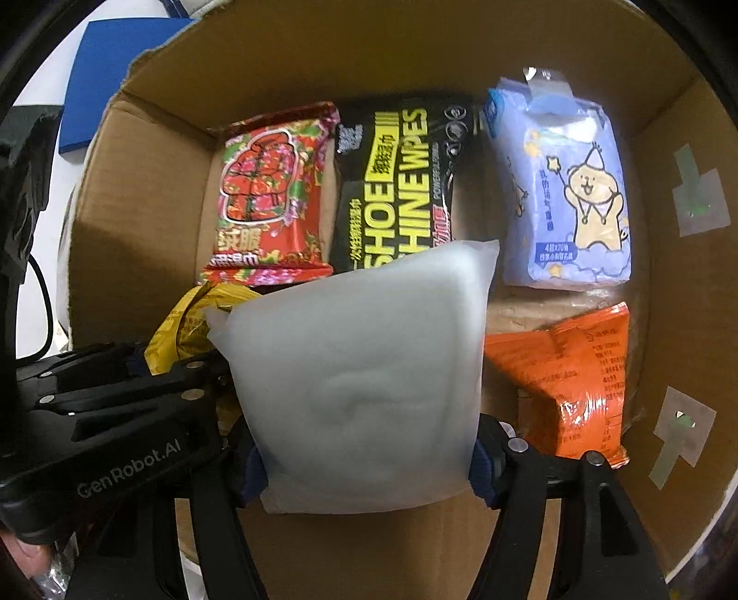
> If I'm looking through this camera, how far away is the black shoe wipes pack (centimeters)? Number only.
12.4
> Do you see an orange snack bag anywhere?
yes
> At which pixel can you see a blue tissue pack, and how far away, in centimeters?
(562, 194), 8.4 centimetres
> How far away from the viewer does the red wipes pack at (273, 194) sit (centimeters)? Number only.
12.6
